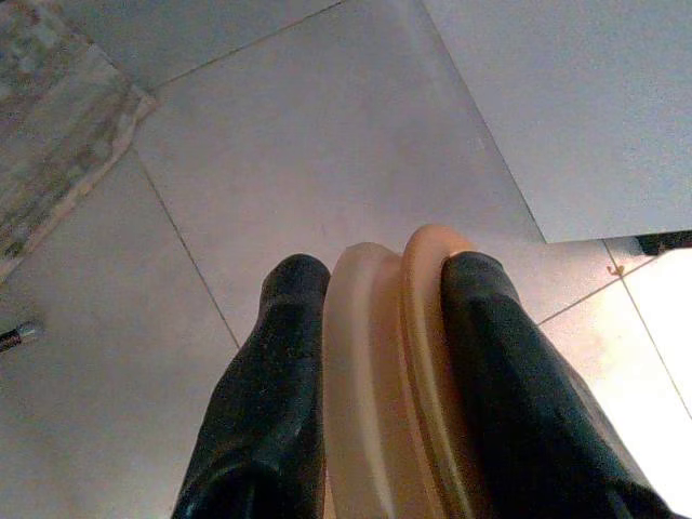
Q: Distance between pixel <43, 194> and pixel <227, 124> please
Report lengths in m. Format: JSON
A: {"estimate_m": 0.289}
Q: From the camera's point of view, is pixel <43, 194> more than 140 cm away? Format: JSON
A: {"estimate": false}
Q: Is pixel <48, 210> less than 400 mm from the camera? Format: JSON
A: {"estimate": false}
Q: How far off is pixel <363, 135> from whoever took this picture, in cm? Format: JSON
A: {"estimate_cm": 66.1}
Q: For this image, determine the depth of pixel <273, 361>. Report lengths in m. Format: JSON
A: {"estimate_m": 0.062}
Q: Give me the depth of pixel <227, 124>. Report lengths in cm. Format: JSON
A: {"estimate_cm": 65.8}
